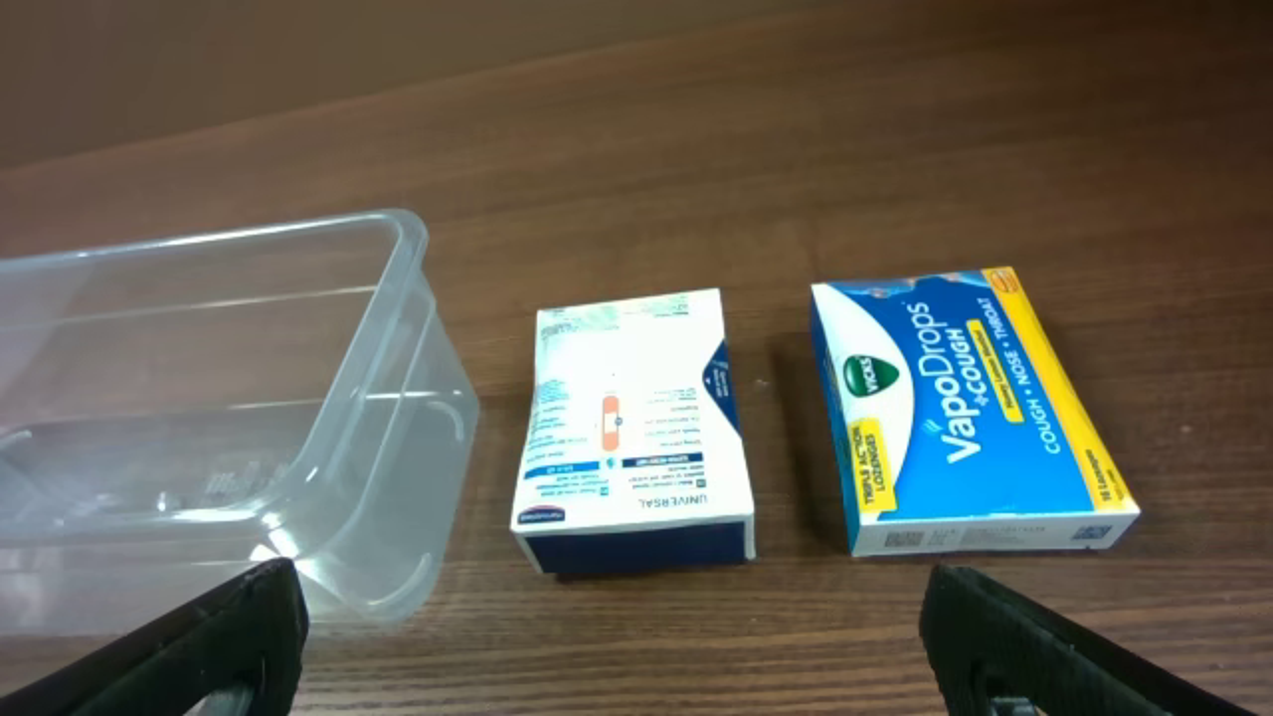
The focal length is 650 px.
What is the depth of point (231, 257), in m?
0.253
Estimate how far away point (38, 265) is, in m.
0.261
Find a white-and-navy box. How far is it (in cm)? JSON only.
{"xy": [635, 430], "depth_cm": 22.8}
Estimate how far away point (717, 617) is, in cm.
22.1
